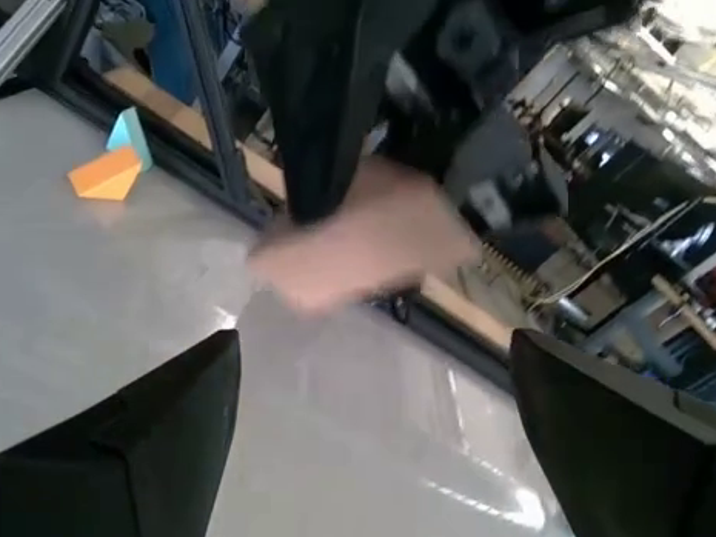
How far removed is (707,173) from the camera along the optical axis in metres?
3.875

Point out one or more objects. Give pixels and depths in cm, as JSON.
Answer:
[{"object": "tan block", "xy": [353, 273], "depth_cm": 12.8}]

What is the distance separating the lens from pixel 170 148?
0.518m

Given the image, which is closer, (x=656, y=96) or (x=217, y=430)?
(x=217, y=430)

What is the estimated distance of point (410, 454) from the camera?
17.49 inches

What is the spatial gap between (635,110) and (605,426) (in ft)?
15.067

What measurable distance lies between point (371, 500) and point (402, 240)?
314 mm

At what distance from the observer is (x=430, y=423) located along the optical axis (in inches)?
19.76

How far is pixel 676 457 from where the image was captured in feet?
0.214

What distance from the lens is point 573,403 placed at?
8.5cm

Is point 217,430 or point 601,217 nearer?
point 217,430

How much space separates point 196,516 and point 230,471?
25.4cm

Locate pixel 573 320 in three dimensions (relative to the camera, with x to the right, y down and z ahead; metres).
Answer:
(1.537, 0.377, 3.704)

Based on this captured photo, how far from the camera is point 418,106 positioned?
0.178 meters

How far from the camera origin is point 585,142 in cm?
407.0

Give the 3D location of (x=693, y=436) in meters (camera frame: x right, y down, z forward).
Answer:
(0.042, 0.021, 0.065)

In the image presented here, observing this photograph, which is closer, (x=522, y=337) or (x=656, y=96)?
(x=522, y=337)

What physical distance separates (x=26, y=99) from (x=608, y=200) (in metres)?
4.110
